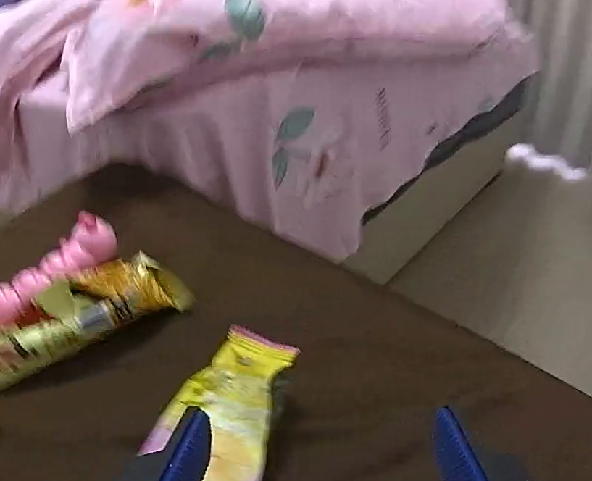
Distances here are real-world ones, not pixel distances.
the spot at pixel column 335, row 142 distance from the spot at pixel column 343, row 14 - 167 mm
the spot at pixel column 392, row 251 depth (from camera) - 959 mm
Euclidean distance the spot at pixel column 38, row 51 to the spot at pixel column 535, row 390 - 756 mm
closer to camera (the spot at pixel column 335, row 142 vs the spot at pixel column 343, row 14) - the spot at pixel column 343, row 14
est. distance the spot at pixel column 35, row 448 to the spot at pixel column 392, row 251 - 845 mm
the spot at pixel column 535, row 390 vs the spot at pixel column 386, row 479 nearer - the spot at pixel column 386, row 479
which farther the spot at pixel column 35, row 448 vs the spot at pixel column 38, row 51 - the spot at pixel column 38, row 51
